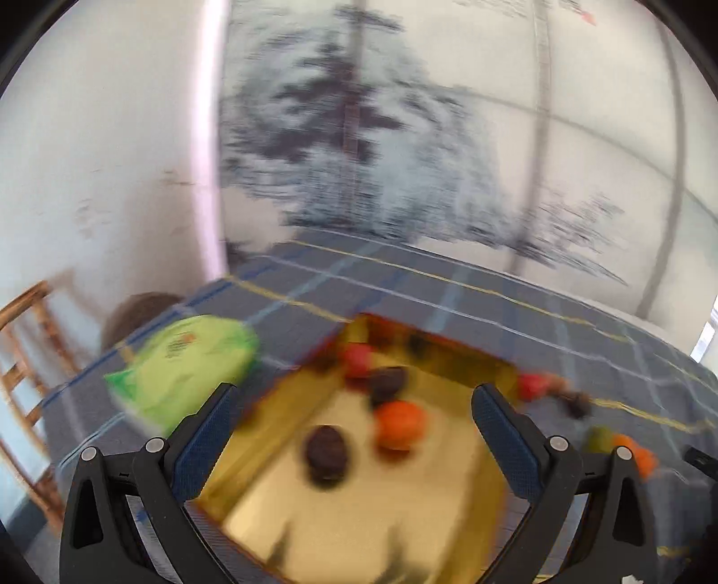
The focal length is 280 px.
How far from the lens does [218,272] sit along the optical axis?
1021 mm

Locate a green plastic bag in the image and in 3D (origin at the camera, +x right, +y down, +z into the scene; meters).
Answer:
(184, 373), at (-0.134, 0.053, 0.180)

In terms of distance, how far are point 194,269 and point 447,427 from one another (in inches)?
41.12

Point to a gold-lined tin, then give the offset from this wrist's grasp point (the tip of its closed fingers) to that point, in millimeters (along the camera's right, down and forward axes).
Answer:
(359, 517), offset (2, 111, 20)

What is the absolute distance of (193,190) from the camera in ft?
2.70

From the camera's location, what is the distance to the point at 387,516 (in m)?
0.15

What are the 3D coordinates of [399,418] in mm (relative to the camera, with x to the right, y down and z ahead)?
(31, 85, 193)

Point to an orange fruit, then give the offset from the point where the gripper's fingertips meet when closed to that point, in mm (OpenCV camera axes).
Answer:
(400, 425), offset (32, 54, 60)

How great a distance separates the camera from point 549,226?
0.58 m

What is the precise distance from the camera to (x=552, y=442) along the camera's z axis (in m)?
0.06

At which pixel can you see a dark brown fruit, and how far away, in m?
[326,452], 0.172 m

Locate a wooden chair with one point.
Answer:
(22, 362)

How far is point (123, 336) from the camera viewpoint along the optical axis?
0.59 meters

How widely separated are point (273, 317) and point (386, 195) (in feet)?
1.64

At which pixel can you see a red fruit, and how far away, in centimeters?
(358, 360), 26.2 centimeters

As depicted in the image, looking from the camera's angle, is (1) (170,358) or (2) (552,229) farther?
(2) (552,229)

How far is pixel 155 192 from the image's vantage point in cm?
67.4

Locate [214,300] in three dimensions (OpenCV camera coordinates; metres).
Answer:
(-0.213, -0.007, 0.373)

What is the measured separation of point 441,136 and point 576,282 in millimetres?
543

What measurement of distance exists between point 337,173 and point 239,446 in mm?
705

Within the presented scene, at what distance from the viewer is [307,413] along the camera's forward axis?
22.8 cm

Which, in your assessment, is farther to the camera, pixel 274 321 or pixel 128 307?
pixel 128 307

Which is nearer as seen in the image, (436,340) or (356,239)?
(436,340)
